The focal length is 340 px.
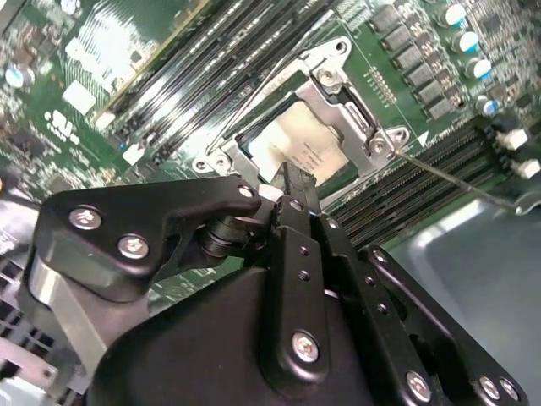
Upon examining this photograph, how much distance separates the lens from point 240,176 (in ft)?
0.62

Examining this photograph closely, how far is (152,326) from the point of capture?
0.06 m

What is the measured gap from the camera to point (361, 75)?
0.17 metres

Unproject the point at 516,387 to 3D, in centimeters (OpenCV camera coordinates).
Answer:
(6.4, 4.8, 8.5)

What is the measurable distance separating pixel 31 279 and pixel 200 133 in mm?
120

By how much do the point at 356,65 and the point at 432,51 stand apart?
3.6 cm

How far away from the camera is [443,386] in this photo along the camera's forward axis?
8.8 centimetres

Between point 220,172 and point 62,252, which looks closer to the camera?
point 62,252

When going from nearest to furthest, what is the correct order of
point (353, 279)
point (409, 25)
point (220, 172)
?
point (353, 279), point (409, 25), point (220, 172)

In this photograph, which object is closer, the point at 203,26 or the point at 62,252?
the point at 62,252

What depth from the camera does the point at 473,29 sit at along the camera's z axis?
155mm

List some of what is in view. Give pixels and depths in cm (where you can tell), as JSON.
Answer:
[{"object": "cpu", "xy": [292, 144], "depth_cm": 17.6}, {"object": "thin wire lever", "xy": [456, 181]}]

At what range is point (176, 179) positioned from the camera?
197 mm

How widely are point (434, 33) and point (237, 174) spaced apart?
0.12 metres

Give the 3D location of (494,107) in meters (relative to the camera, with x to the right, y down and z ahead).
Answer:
(0.112, -0.046, 0.165)

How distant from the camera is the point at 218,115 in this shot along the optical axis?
0.17 meters

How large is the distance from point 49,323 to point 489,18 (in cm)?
20.5

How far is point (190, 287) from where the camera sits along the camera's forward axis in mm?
239
